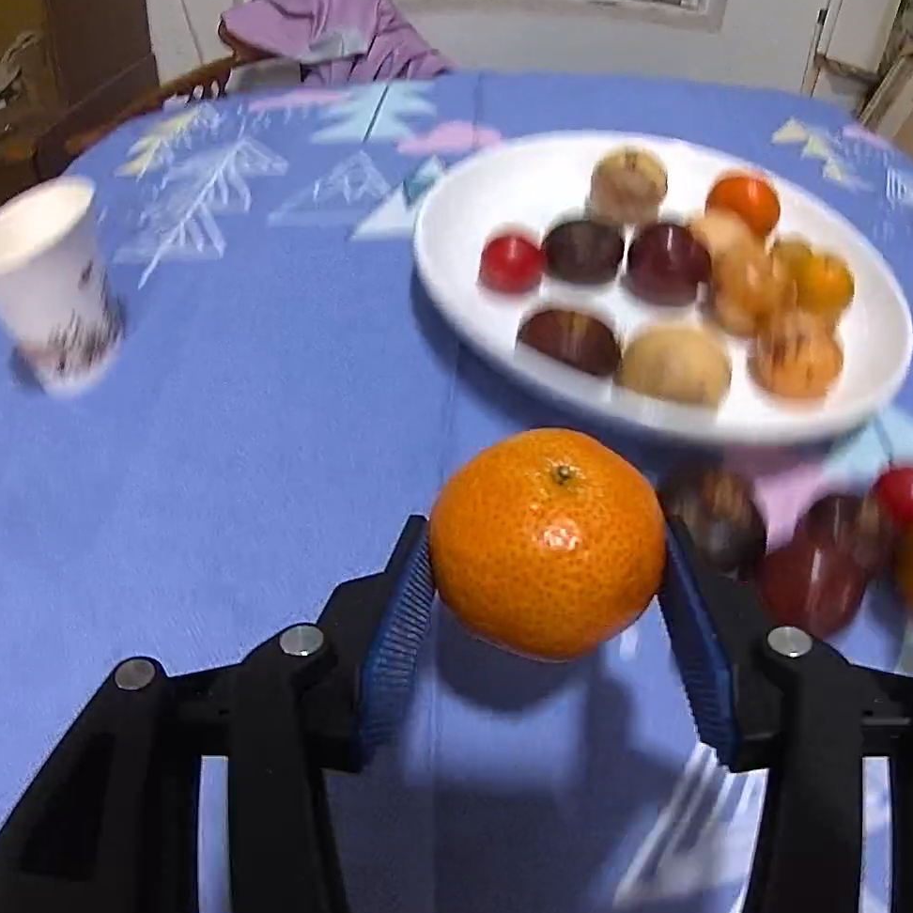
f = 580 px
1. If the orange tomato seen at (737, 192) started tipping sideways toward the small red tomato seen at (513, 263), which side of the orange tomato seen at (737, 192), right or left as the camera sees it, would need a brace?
left
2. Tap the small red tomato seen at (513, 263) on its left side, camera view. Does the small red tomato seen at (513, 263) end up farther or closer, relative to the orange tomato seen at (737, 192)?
closer
